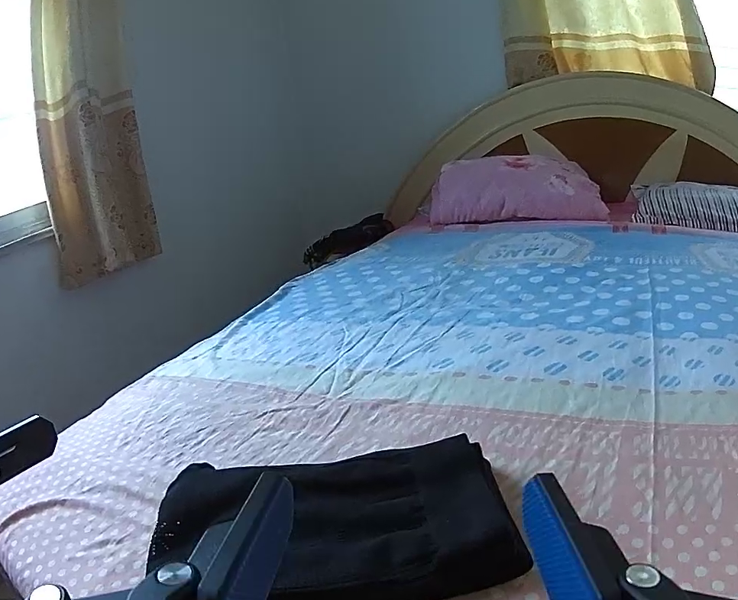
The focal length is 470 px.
Input: Seen from the camera, which is farther off, pixel (92,233) or pixel (495,566)?
Output: pixel (92,233)
Input: Seen from the camera, which is farther off, pixel (684,105) or pixel (708,592)?
Output: pixel (684,105)
Input: Seen from the camera, which is farther off, pixel (513,6) or pixel (436,487)?
Output: pixel (513,6)
Input: Tell me the distance between pixel (92,233) and pixel (513,6).
Output: 1.8 meters
Input: Is pixel (160,100) less than 3 meters from the camera? Answer yes or no.
Output: yes
Input: Based on this photo, what's the distance between pixel (708,592) and pixel (684,105)?
Output: 1.8 meters
